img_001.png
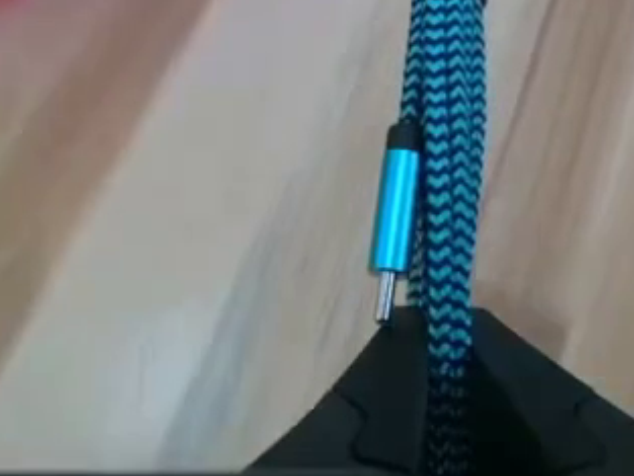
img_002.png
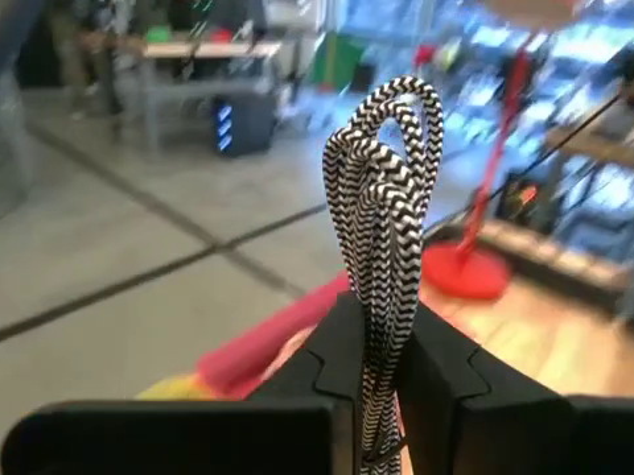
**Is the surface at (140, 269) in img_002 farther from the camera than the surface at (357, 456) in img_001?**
yep

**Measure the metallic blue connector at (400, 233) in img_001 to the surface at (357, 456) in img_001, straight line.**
0.042 metres

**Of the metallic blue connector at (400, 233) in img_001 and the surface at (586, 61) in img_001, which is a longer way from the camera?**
the surface at (586, 61) in img_001

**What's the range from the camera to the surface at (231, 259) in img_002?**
2.301 metres

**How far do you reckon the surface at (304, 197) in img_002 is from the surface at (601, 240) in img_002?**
1.927 metres

